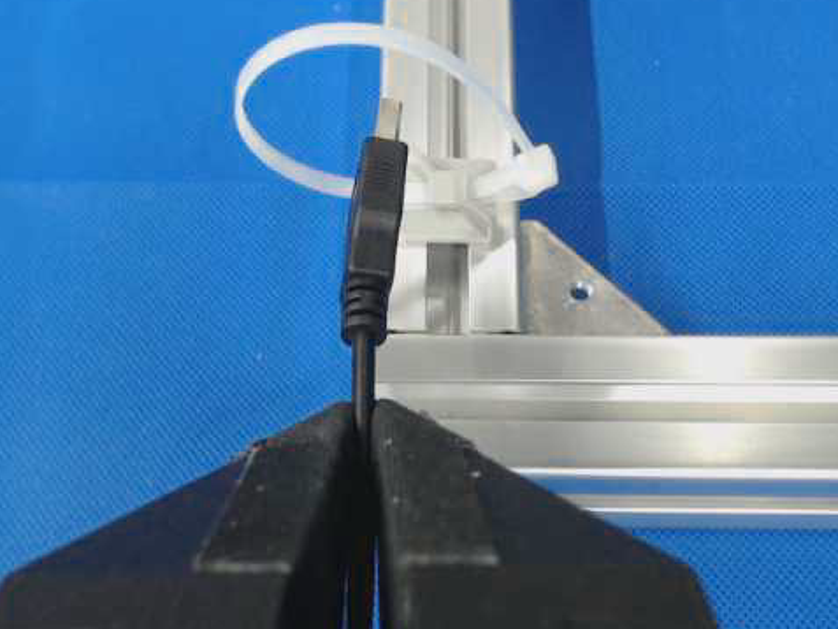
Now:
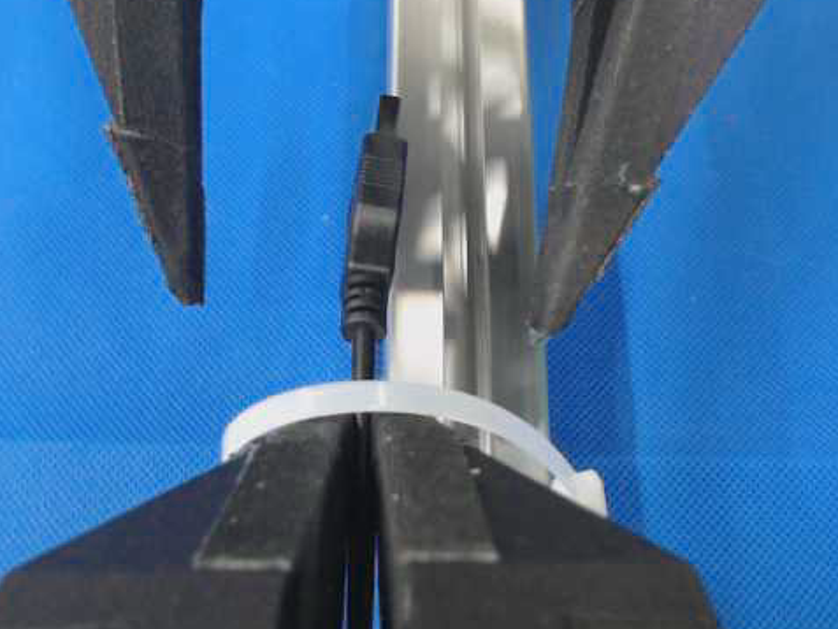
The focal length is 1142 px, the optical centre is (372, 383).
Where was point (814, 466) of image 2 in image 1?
[758, 188]
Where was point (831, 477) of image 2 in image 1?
[773, 195]
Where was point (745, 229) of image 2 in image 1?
[706, 3]
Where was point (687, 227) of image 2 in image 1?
[654, 3]
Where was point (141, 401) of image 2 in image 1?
[177, 150]
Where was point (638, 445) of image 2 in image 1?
[604, 174]
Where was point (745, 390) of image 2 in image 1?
[700, 130]
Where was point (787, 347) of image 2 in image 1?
[739, 95]
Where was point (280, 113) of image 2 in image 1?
out of view
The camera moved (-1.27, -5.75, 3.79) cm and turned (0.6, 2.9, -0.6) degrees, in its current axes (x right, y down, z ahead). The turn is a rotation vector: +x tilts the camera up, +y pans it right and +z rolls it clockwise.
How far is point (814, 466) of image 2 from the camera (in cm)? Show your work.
In image 1: (758, 188)
Lens distortion: small
Corrected for the turn = (758, 188) rotated by (-0.6, -2.9, 0.6) degrees = (696, 207)
Shift in y = 207 − 466 = -259 px
Pixels from centre = 207 − 383 = -176 px
Depth = (focal length × move down − pixels from centre × move ahead) ÷ shift = (1142 × (-5.75) − (-176) × 3.79) ÷ (-259) = (-6566.5 − (-667.04)) ÷ (-259) = -5899.46 ÷ (-259) = 22.8 cm
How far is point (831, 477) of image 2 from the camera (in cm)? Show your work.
In image 1: (773, 195)
Lens distortion: small
Corrected for the turn = (773, 195) rotated by (-0.6, -2.9, 0.6) degrees = (710, 214)
Shift in y = 214 − 477 = -263 px
Pixels from centre = 214 − 383 = -169 px
Depth = (focal length × move down − pixels from centre × move ahead) ÷ shift = (1142 × (-5.75) − (-169) × 3.79) ÷ (-263) = (-6566.5 − (-640.51)) ÷ (-263) = -5925.99 ÷ (-263) = 22.5 cm
